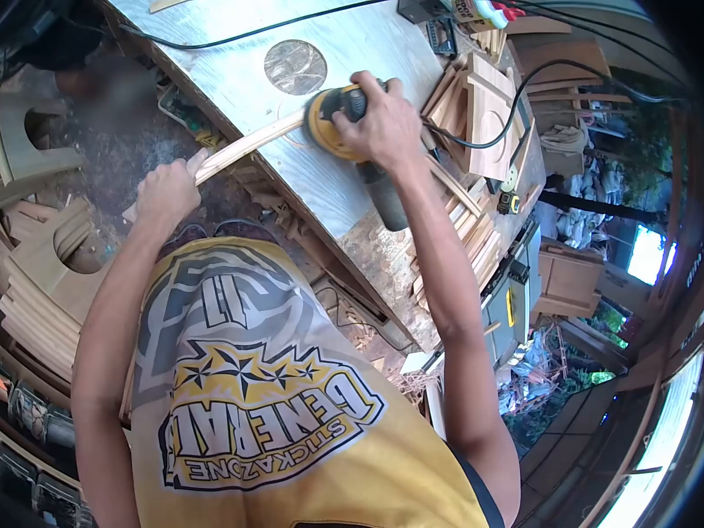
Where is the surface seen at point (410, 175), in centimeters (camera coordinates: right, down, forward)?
(6.8, -10.2, 29.6)

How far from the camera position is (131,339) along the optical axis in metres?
0.23

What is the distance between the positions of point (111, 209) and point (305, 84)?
1.03 metres

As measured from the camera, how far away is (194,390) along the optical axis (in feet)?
0.59

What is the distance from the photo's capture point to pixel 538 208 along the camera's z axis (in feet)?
10.97

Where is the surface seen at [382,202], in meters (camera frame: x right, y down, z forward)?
(0.052, -0.102, 0.443)

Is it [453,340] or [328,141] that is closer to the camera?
[453,340]

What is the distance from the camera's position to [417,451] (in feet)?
0.62

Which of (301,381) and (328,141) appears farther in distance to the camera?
(328,141)

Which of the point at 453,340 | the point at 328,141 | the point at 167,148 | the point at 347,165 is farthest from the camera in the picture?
the point at 167,148

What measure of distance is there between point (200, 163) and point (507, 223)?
0.96 metres

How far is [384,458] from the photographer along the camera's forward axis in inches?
6.93

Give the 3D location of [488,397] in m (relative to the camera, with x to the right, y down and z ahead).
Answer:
(0.154, 0.142, 0.246)

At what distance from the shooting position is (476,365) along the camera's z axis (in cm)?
27.6

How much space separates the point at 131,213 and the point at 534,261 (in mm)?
1417

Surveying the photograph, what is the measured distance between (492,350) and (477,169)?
1.00 meters

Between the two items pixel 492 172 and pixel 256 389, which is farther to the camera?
pixel 492 172

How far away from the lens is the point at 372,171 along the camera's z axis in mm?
409

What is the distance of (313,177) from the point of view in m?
0.45

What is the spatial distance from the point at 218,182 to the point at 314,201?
831 millimetres

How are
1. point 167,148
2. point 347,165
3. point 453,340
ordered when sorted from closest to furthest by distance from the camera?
point 453,340 → point 347,165 → point 167,148

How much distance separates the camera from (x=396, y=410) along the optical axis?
0.24 m

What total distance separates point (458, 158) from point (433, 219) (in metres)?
0.31
